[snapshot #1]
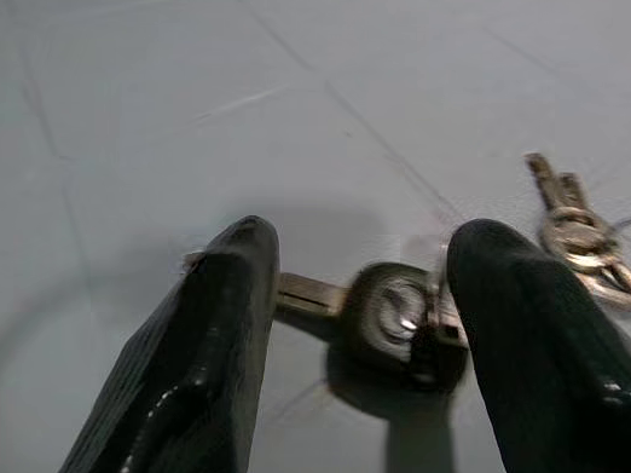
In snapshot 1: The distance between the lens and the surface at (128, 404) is 2 inches.
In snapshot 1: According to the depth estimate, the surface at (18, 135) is 6 inches from the camera.
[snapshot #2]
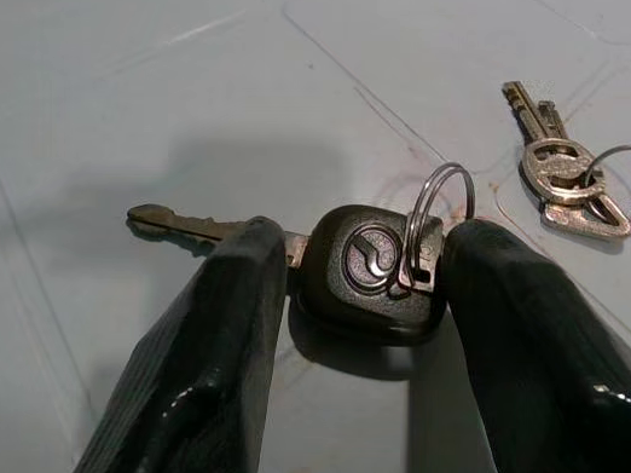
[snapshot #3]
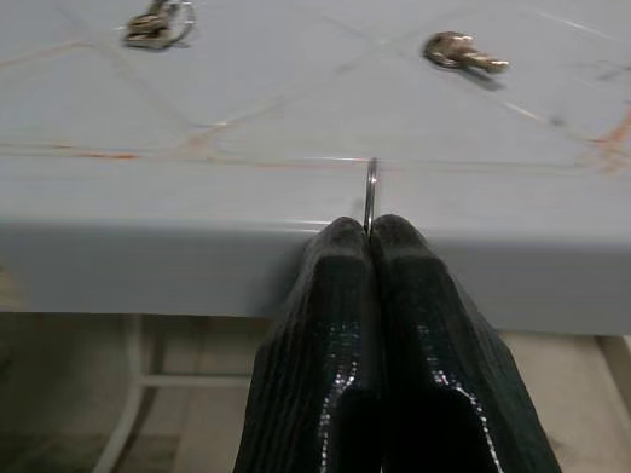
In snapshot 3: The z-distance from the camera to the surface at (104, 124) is 6 inches.
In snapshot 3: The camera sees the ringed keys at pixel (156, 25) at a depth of 8 inches.
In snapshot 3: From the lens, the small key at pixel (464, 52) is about 8 inches away.
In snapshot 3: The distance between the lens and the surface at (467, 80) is 8 inches.
